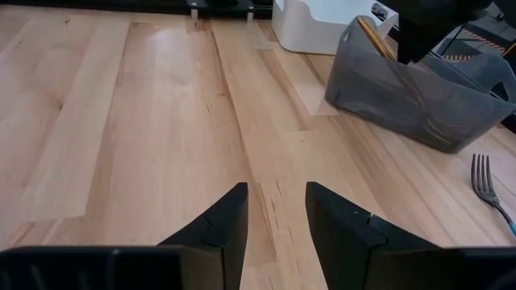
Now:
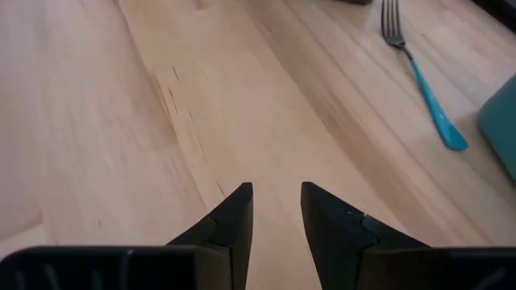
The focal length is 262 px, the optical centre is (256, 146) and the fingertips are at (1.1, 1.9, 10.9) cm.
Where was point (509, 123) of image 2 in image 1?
out of view
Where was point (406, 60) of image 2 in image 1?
[502, 221]
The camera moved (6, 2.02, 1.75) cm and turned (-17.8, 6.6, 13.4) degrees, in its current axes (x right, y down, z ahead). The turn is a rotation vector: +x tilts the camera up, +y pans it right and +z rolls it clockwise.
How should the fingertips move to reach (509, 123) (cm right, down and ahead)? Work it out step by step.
Same point in image 1: out of view, so can't triangulate
Estimated depth ≈ 18.9 cm
Right of the camera ≈ 18.4 cm
Down from the camera ≈ -1.7 cm
Offset = (right, down, depth) − fingertips = (18.4, -1.7, 18.9) − (1.1, 1.9, 10.9) = (17.3, -3.6, 8.0) cm
Between the fingers? no
